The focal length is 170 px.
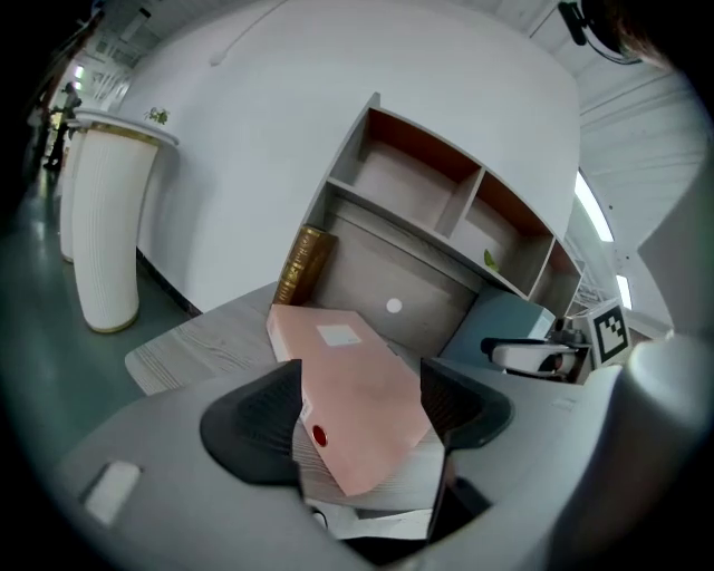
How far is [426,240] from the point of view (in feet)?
1.405

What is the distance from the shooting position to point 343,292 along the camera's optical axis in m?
0.524

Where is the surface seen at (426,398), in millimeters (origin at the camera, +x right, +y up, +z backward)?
(36, -63, -75)

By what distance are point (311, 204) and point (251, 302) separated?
271 mm

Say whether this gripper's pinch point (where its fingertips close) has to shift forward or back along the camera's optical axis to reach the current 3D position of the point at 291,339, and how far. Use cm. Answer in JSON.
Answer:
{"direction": "forward", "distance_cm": 14.0}

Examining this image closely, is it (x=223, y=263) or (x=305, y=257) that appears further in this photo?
(x=223, y=263)

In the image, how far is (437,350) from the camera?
0.552 meters

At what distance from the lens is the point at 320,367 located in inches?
9.01

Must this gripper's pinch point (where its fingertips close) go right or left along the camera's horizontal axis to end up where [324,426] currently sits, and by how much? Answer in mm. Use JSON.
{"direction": "left", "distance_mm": 47}

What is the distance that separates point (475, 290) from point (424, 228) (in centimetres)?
31.2

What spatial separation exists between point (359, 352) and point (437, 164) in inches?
20.42

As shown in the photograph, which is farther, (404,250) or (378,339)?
(404,250)

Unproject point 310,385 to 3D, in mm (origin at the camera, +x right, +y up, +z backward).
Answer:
(-63, -135, -194)

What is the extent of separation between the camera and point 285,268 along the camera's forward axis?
0.350 metres

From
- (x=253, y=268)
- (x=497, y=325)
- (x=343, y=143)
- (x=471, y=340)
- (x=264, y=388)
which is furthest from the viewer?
(x=253, y=268)

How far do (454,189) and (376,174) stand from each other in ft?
0.787

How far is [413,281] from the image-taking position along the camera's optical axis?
503 millimetres

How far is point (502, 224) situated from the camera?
1.439ft

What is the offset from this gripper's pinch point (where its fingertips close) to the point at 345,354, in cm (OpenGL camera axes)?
(-3.3, -7.5, -17.2)

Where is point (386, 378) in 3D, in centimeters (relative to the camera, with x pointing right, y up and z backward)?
(4.8, -17.3, -27.2)

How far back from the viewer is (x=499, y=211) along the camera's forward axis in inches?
16.43

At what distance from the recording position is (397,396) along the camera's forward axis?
0.242 metres

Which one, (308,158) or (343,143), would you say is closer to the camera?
(343,143)

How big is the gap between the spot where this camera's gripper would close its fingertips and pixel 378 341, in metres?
0.286

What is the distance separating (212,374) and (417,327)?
21.40 inches

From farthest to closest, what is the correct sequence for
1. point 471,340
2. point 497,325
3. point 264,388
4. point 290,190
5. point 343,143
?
point 290,190 > point 471,340 > point 497,325 > point 343,143 > point 264,388

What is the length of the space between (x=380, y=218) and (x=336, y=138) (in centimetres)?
29.4
